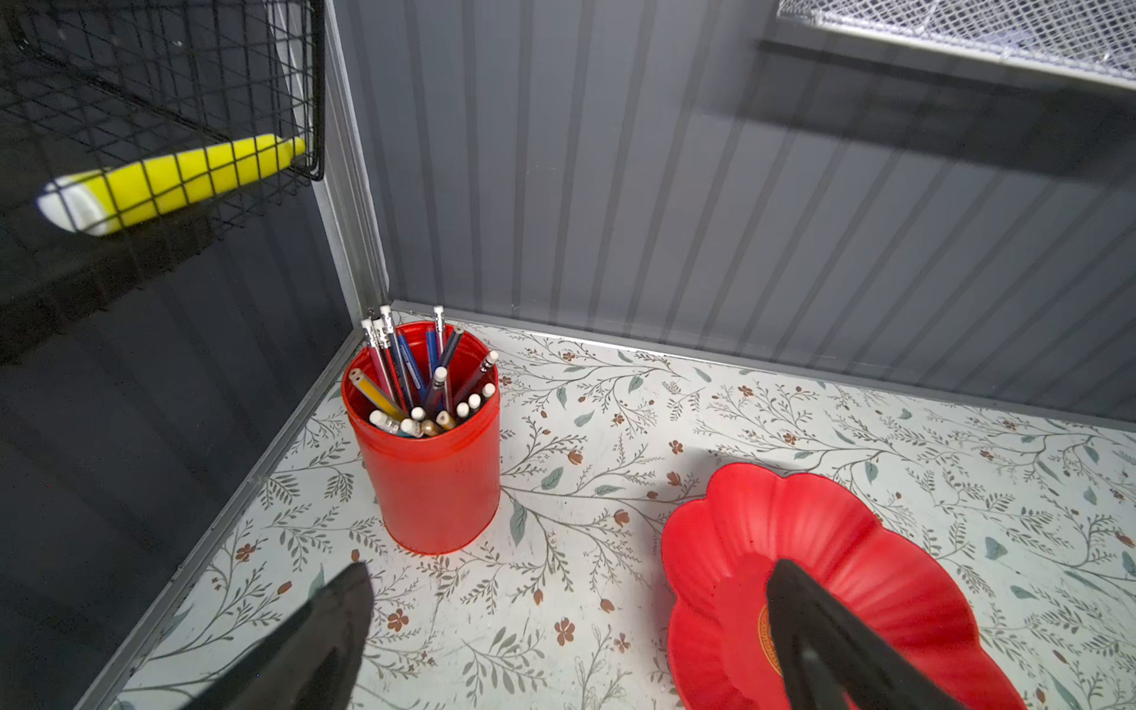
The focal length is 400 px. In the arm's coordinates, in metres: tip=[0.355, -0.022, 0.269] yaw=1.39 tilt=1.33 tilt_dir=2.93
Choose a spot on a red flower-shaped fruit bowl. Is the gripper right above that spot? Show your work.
Red flower-shaped fruit bowl: pixel (763, 519)
Going straight down, the gripper lands: below the image
Offset right in the image ≈ 0.215 m
Offset up in the image ≈ 0.151 m
Image right, in the arm's axes = (cos(yaw), sin(yaw)) = (cos(1.39), sin(1.39)) = (0.180, 0.984)
Image up, in the arm's axes = (-sin(yaw), cos(yaw)) = (-0.984, 0.180)
Move = offset right * image right + offset up * image up = 0.215 * (0.180, 0.984) + 0.151 * (-0.984, 0.180) = (-0.110, 0.239) m
Goal = tip + move = (0.355, -0.022) + (-0.110, 0.239) = (0.245, 0.217) m
Distance to move = sqrt((-0.110)^2 + 0.239^2) = 0.263 m
Lined up (within 0.02 m)? 0.263 >= 0.02, so no
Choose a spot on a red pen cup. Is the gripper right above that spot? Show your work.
Red pen cup: pixel (435, 479)
Going straight down, the gripper lands: below the image
Offset right in the image ≈ -0.070 m
Offset up in the image ≈ 0.113 m
Image right, in the arm's axes = (cos(yaw), sin(yaw)) = (cos(1.39), sin(1.39)) = (0.180, 0.984)
Image up, in the arm's axes = (-sin(yaw), cos(yaw)) = (-0.984, 0.180)
Move = offset right * image right + offset up * image up = -0.070 * (0.180, 0.984) + 0.113 * (-0.984, 0.180) = (-0.124, -0.049) m
Goal = tip + move = (0.355, -0.022) + (-0.124, -0.049) = (0.231, -0.071) m
Distance to move = sqrt((-0.124)^2 + (-0.049)^2) = 0.133 m
Lined up (within 0.02 m)? 0.133 >= 0.02, so no
